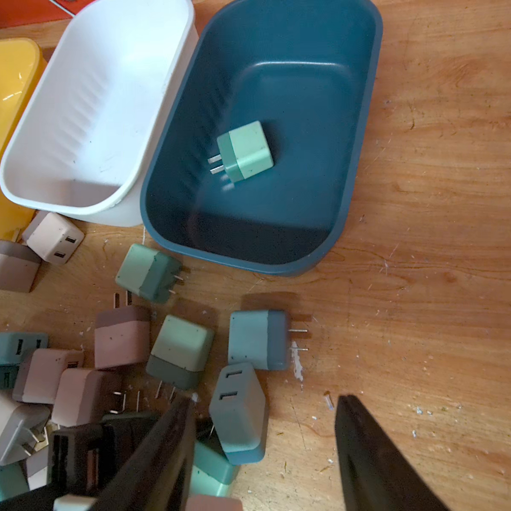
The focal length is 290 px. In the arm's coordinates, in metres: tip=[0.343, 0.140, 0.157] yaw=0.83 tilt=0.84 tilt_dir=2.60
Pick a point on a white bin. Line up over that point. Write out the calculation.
White bin: pixel (84, 141)
Going straight down, the gripper lands at: (303, 383)
Offset right in the picture ≈ -0.262 m
Offset up in the picture ≈ 0.251 m
Picture right, in the arm's axes = (cos(yaw), sin(yaw)) = (cos(0.83), sin(0.83)) = (0.675, 0.738)
Picture up, in the arm's axes = (-sin(yaw), cos(yaw)) = (-0.738, 0.675)
Move = offset right × picture right + offset up × picture up = -0.262 × (0.675, 0.738) + 0.251 × (-0.738, 0.675) = (-0.362, -0.024) m
New position = tip + move = (0.343, 0.140) + (-0.362, -0.024) = (-0.019, 0.116) m
Length of the move = √((-0.362)² + (-0.024)²) = 0.363 m
Lined up to begin with (within 0.02 m)? 0.363 ≥ 0.02, so no
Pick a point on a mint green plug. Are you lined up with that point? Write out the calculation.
Mint green plug: pixel (245, 156)
Going straight down, the gripper lands at: (303, 383)
Offset right in the picture ≈ -0.045 m
Offset up in the picture ≈ 0.181 m
Picture right, in the arm's axes = (cos(yaw), sin(yaw)) = (cos(0.83), sin(0.83)) = (0.675, 0.738)
Picture up, in the arm's axes = (-sin(yaw), cos(yaw)) = (-0.738, 0.675)
Move = offset right × picture right + offset up × picture up = -0.045 × (0.675, 0.738) + 0.181 × (-0.738, 0.675) = (-0.164, 0.089) m
New position = tip + move = (0.343, 0.140) + (-0.164, 0.089) = (0.179, 0.229) m
Length of the move = √((-0.164)² + 0.089²) = 0.187 m
Lined up (within 0.02 m)? 0.187 ≥ 0.02, so no
